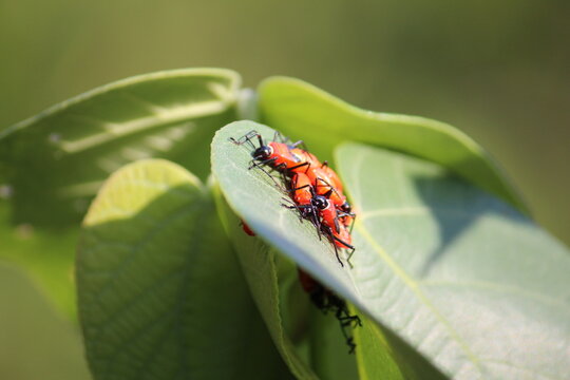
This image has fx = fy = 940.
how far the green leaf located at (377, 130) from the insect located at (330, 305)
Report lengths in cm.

Approximately 3.0 cm

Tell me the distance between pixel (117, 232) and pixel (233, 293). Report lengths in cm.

Approximately 1.8 cm

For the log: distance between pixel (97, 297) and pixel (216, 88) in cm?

Approximately 3.7 cm

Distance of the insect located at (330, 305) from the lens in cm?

Approximately 13.0 cm

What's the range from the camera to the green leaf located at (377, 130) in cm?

Approximately 14.5 cm

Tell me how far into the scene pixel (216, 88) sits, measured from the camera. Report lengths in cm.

Approximately 14.2 cm

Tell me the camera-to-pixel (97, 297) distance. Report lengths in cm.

Approximately 12.5 cm

